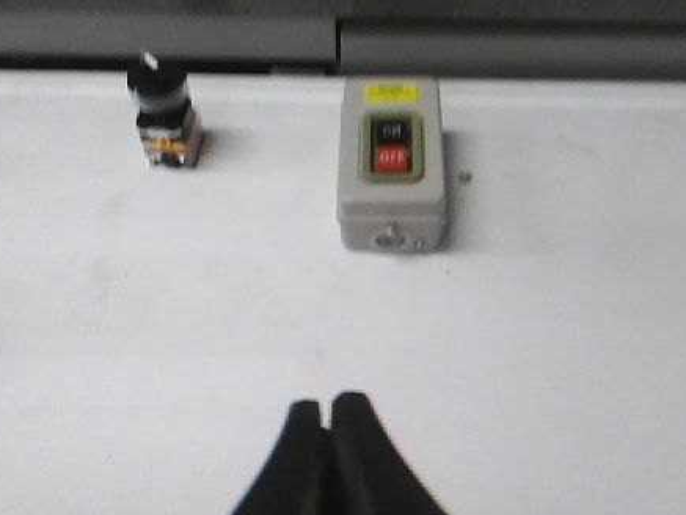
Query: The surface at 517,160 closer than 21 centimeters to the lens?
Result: No
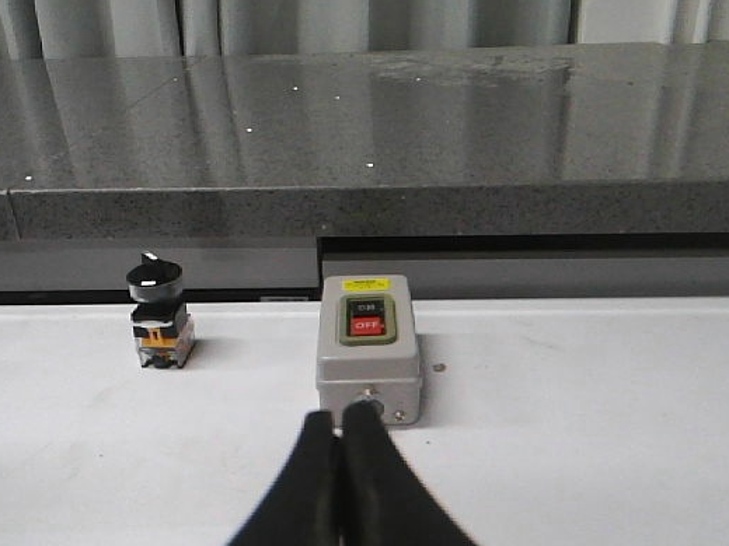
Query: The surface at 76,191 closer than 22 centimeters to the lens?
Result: No
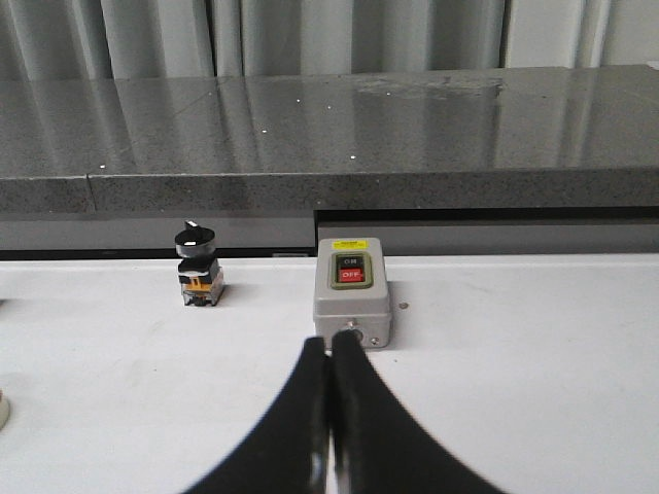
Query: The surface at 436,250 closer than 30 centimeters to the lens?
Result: No
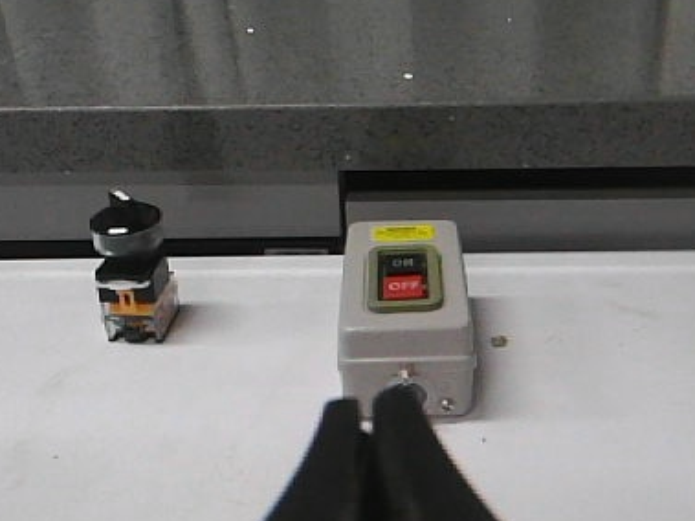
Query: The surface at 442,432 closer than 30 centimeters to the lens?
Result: No
